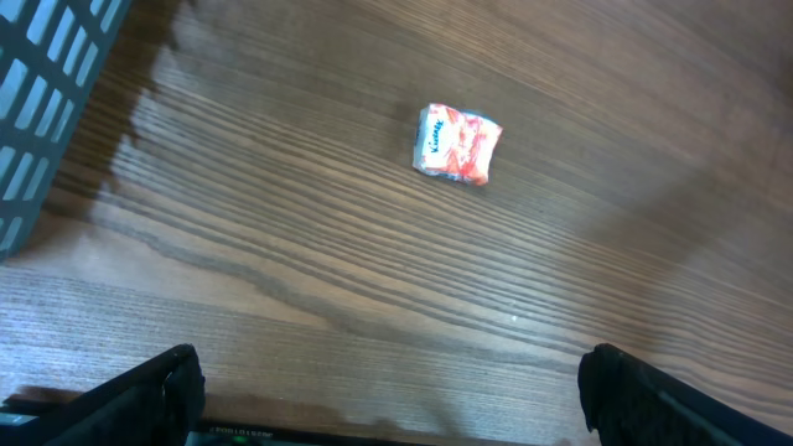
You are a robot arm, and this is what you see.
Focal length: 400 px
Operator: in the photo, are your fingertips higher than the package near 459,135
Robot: no
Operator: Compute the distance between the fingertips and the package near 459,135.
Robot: 26.7 cm
